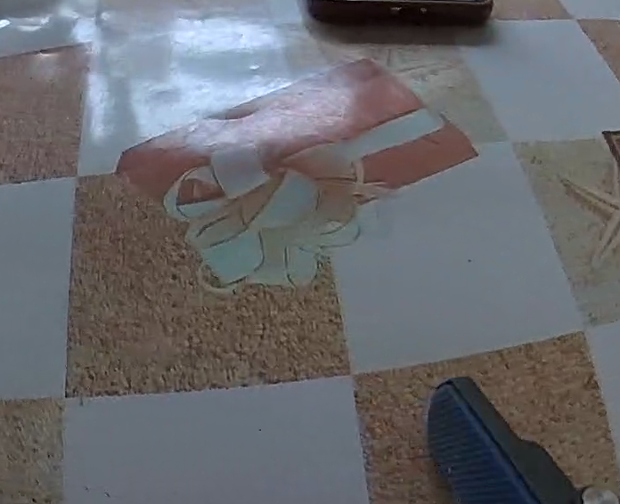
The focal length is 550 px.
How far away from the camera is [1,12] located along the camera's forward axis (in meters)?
0.18

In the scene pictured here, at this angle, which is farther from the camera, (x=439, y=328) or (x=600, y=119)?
(x=600, y=119)

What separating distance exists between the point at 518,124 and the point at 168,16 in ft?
0.43

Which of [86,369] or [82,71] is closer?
[86,369]

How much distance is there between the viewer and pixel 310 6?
0.19 m

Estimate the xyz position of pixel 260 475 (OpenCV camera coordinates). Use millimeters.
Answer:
(-9, 48, 111)

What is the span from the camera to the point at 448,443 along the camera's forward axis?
108 mm

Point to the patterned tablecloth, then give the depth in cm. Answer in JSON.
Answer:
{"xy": [212, 244], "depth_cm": 13.8}

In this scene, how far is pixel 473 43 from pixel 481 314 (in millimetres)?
109

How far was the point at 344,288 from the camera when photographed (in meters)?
0.14

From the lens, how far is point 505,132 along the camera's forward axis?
0.17 m

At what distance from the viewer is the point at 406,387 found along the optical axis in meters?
0.12

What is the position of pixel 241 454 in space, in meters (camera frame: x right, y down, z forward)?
(-0.013, 0.044, 0.113)

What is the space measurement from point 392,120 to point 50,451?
132 millimetres

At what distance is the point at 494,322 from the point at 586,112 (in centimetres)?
9.5

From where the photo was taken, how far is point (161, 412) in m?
0.12

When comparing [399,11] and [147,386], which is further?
[399,11]

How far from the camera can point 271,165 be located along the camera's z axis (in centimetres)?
15.2
